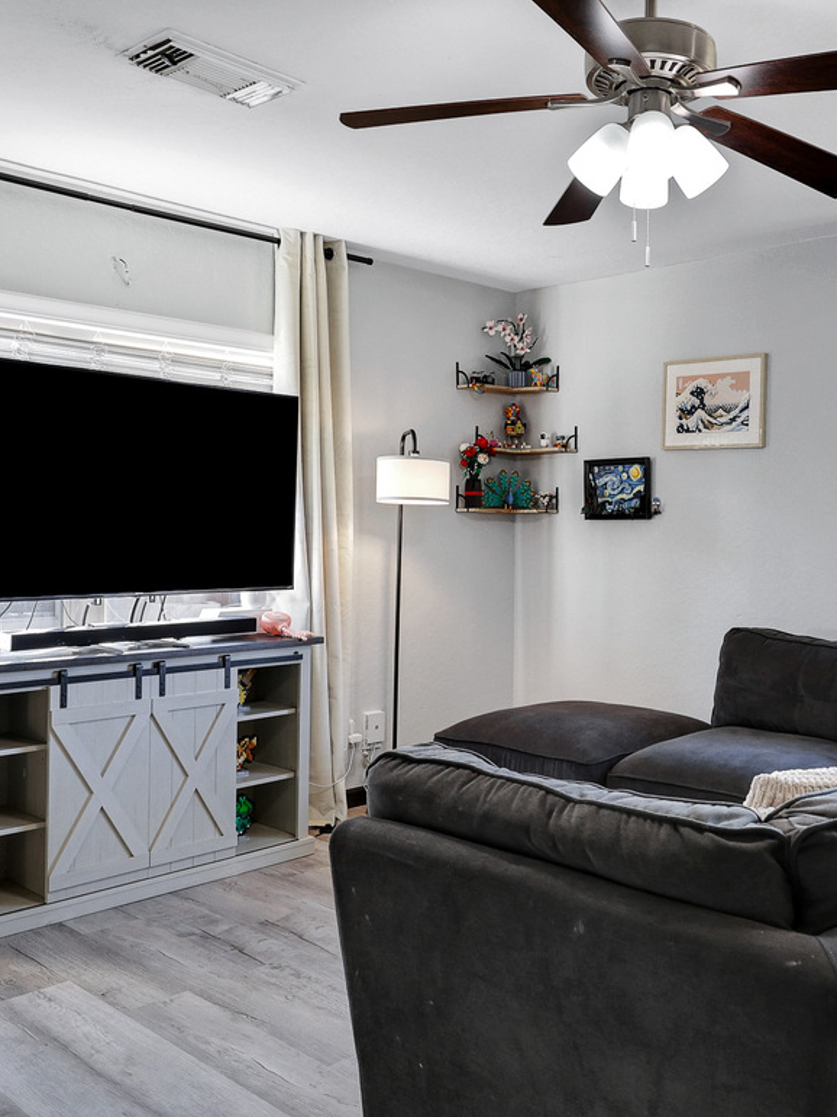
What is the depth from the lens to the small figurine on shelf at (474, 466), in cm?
539.8
